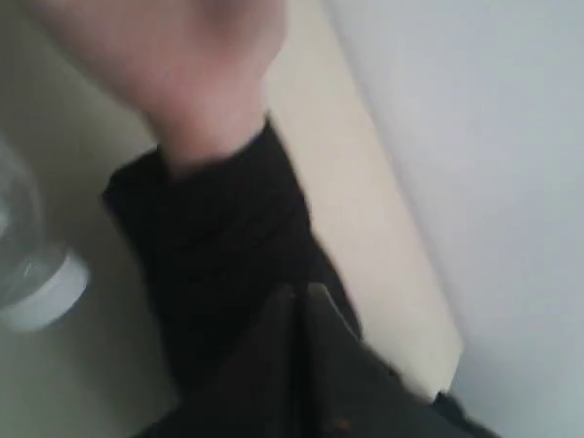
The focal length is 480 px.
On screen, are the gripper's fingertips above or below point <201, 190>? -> Below.
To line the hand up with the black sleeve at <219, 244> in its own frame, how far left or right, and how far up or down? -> 3.2 cm left, 2.6 cm down.
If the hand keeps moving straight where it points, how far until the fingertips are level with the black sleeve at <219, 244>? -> 9.0 cm.
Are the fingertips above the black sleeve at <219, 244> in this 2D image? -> No.
